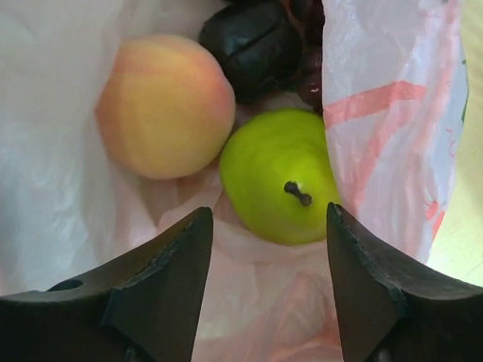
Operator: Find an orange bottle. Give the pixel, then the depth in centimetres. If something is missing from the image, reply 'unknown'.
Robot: unknown
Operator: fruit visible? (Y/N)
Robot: Y
